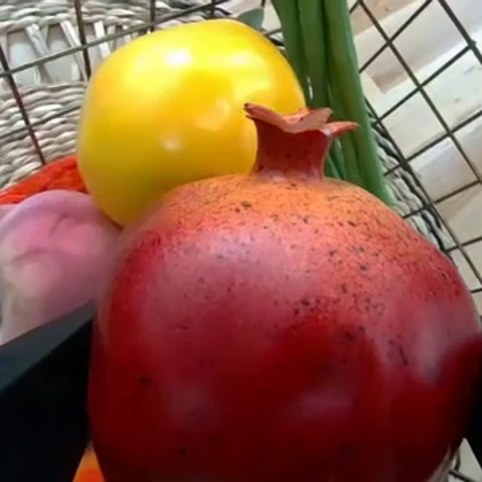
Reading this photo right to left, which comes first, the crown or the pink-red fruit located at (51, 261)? the crown
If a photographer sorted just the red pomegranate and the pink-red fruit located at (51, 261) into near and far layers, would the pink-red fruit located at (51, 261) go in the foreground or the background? the background
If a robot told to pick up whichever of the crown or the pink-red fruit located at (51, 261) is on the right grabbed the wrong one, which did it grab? the pink-red fruit
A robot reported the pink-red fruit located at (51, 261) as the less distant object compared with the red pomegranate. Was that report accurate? no
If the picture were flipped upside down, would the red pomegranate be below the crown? no
